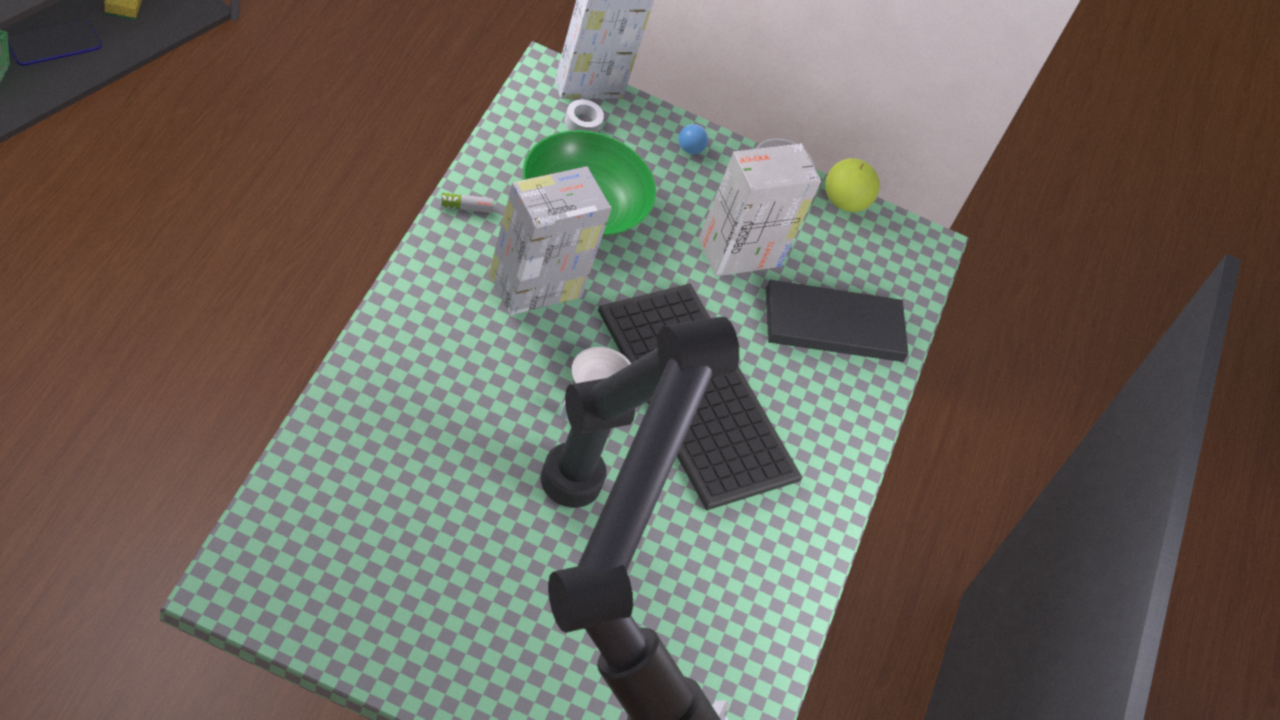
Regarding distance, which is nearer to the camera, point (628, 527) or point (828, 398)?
point (628, 527)

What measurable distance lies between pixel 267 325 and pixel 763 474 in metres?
1.221

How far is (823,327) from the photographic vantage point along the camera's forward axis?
2.249 metres

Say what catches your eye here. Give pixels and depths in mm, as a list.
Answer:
- ball (693, 139): 2370 mm

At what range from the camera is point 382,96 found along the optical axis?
3.389m

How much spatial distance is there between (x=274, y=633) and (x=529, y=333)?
1.651 feet

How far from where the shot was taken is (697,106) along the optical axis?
2.901 meters

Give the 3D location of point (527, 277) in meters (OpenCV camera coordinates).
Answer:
(-0.133, -0.098, 2.119)

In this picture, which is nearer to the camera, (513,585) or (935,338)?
(513,585)

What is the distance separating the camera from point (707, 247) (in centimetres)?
229.2

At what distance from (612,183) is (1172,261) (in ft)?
5.618

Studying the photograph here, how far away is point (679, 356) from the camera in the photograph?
163.6cm

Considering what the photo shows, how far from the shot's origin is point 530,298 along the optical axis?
7.088 feet

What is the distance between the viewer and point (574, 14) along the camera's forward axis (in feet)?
7.618

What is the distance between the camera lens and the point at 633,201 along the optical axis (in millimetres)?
2303

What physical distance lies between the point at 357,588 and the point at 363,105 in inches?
64.54

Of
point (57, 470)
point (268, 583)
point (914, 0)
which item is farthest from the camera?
point (57, 470)

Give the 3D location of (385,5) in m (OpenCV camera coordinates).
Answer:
(-0.503, -0.700, 3.533)
